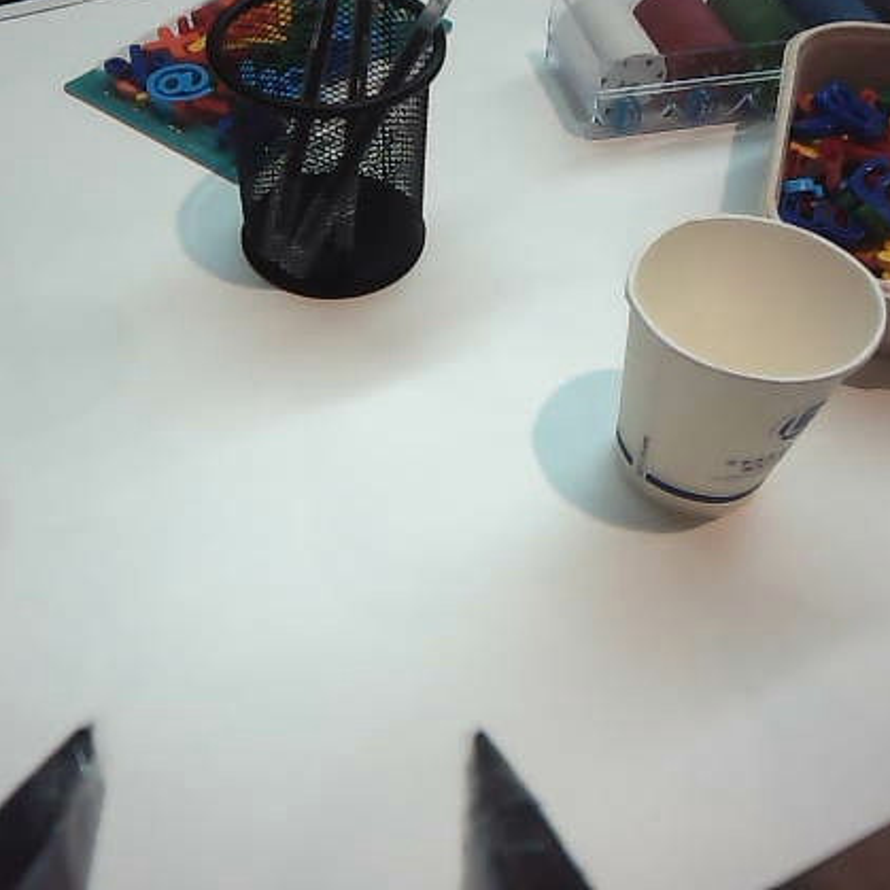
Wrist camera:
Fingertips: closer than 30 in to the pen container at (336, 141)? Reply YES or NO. YES
